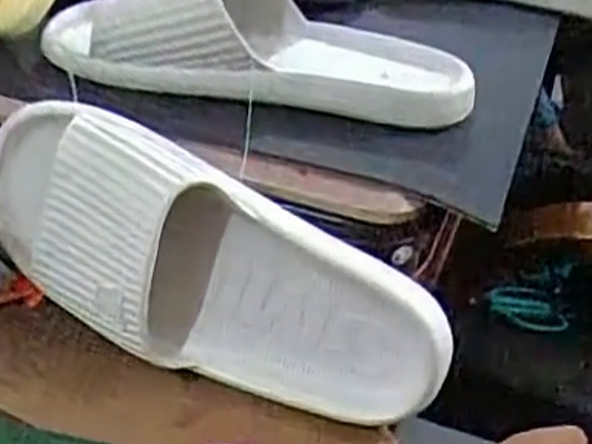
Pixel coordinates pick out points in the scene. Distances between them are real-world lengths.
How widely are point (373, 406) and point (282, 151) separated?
5.76 inches

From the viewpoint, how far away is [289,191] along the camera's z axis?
494 mm

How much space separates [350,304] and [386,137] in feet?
0.339

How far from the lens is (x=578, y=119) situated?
1005 mm

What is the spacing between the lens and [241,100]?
1.772 ft

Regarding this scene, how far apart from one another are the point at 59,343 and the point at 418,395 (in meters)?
0.197

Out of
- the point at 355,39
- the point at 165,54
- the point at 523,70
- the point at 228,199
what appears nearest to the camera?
the point at 228,199

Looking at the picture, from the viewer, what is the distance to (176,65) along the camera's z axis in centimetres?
52.6

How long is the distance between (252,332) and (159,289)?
0.173 ft

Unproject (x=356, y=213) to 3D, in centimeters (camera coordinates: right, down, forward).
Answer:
(3.2, -0.4, 48.4)

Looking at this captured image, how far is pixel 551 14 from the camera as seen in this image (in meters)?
0.756

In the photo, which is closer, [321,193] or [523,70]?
[321,193]

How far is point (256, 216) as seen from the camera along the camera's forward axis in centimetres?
47.4

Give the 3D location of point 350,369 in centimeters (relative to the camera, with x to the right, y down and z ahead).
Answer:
(2.8, 7.5, 47.4)

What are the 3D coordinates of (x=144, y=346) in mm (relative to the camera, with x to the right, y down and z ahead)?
(-78, 64, 478)

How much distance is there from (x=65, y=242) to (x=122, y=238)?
3.7cm

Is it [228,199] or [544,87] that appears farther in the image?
[544,87]

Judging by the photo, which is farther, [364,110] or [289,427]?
[364,110]

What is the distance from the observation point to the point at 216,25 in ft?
1.658

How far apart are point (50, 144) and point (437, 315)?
0.711ft

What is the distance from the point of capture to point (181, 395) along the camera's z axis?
48.9 cm

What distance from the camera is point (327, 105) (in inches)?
21.30

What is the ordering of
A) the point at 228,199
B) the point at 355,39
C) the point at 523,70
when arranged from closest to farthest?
1. the point at 228,199
2. the point at 355,39
3. the point at 523,70
